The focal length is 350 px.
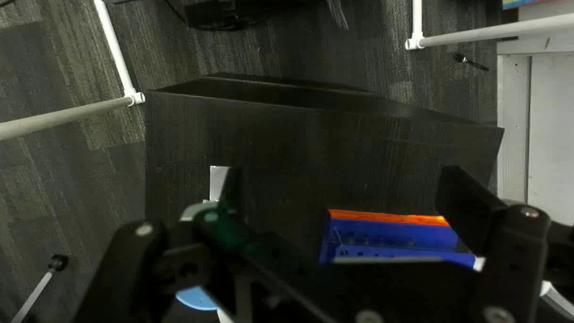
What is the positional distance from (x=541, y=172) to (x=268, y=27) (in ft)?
4.025

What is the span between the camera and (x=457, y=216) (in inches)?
5.67

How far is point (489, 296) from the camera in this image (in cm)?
7.2

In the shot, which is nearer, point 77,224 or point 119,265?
point 119,265

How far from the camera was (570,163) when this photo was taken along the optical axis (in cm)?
126.6

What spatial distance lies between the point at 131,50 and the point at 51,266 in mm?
933

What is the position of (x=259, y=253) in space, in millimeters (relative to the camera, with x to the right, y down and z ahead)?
(-7, 23, 88)

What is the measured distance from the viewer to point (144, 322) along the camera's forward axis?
0.244 ft

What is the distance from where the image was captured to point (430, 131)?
0.497 metres

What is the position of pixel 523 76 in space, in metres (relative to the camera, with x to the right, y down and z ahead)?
(0.918, -0.331, 1.354)

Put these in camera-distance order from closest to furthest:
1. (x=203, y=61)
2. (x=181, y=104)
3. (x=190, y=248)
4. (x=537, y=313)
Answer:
(x=537, y=313), (x=190, y=248), (x=181, y=104), (x=203, y=61)

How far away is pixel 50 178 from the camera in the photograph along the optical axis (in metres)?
1.359

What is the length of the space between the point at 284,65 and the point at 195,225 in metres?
1.272

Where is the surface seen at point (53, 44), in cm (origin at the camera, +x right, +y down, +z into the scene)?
(-82.4, -41.3, 123.7)

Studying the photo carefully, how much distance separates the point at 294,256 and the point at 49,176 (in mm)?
1573

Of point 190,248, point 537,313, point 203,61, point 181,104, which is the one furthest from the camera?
point 203,61

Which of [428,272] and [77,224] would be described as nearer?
[428,272]

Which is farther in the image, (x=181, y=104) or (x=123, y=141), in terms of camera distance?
(x=123, y=141)

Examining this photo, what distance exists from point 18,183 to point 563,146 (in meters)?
2.071

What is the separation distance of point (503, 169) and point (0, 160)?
2093 mm

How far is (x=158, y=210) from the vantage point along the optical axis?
1.606 ft

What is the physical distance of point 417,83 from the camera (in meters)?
1.365

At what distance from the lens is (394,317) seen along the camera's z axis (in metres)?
0.071
